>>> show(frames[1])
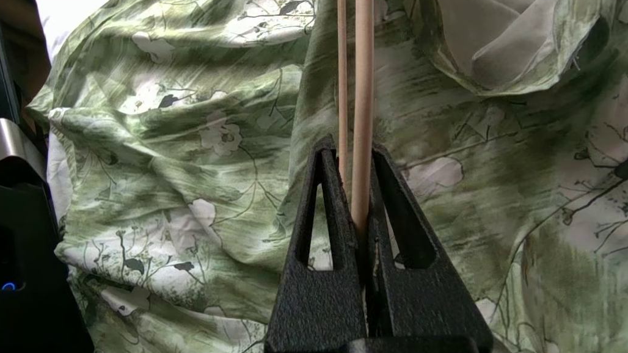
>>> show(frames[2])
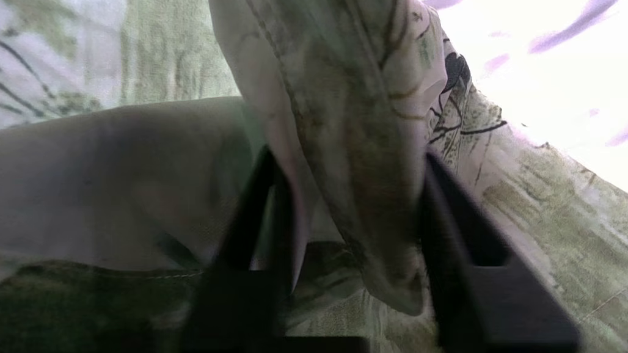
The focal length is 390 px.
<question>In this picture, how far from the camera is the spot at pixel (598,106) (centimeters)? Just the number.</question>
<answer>19.2</answer>
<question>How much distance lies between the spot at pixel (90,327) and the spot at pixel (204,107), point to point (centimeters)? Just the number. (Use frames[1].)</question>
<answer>24.0</answer>
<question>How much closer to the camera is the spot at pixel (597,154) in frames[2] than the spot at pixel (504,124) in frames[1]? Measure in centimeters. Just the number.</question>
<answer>8.6</answer>
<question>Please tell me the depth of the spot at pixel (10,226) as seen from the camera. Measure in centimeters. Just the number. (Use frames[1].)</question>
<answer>36.7</answer>
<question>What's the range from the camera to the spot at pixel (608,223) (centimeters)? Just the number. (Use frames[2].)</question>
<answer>18.2</answer>
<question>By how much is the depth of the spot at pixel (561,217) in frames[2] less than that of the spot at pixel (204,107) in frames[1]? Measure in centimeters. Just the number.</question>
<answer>14.9</answer>
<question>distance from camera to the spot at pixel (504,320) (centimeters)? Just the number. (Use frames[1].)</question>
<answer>25.0</answer>
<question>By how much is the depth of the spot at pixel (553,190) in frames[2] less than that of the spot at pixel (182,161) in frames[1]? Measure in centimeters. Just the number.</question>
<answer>16.7</answer>
